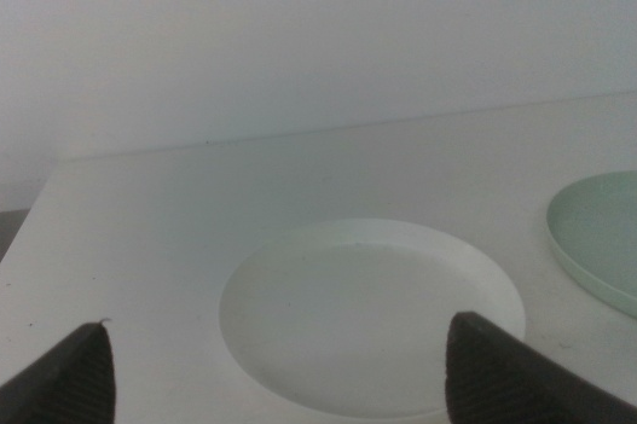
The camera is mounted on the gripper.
Side of the green bowl at (607, 236) with respect to the end effector: left or right?
Answer: right
Tell me the gap between the fingertips and the white bowl at (371, 315).
Answer: 9 inches
